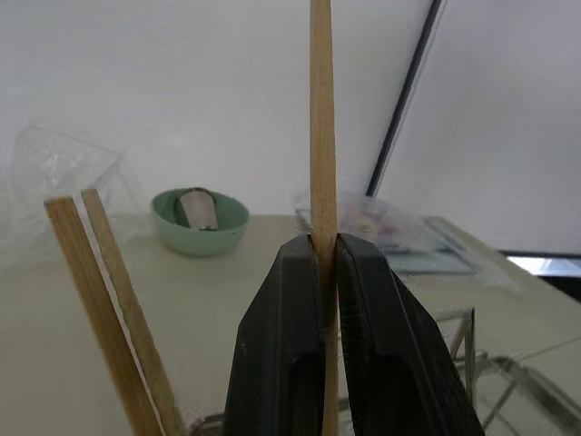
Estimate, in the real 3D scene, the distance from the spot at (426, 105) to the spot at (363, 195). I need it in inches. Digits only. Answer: 9.0
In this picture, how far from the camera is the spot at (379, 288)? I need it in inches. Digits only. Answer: 2.7
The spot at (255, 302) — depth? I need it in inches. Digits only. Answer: 2.8
